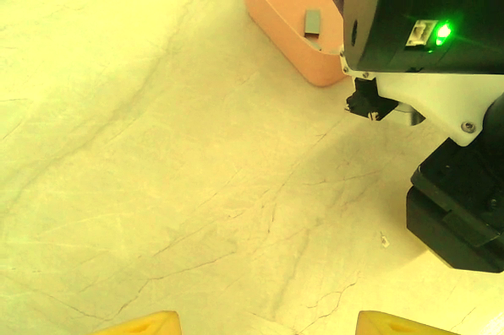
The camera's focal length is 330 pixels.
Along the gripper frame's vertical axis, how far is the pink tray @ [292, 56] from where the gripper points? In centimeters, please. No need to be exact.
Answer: The vertical component of the pink tray @ [292, 56]'s offset from the gripper axis, in the wrist image, is 6 cm up.
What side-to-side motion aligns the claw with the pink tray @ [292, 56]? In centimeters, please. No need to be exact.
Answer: The lateral shift required before the jaws line up with the pink tray @ [292, 56] is 2 cm right.
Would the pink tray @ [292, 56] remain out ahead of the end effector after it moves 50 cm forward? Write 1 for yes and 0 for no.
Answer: 0
